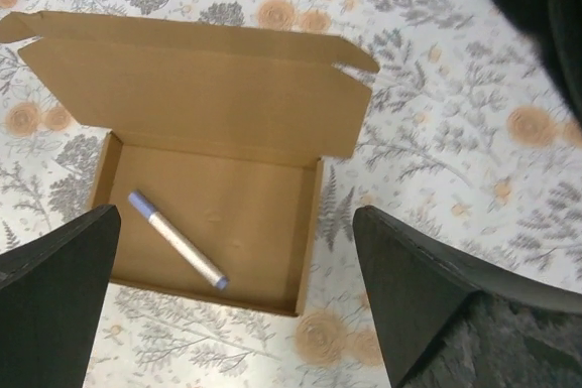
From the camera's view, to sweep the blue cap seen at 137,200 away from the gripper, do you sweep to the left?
yes
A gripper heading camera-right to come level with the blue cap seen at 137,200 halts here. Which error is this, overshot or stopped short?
overshot
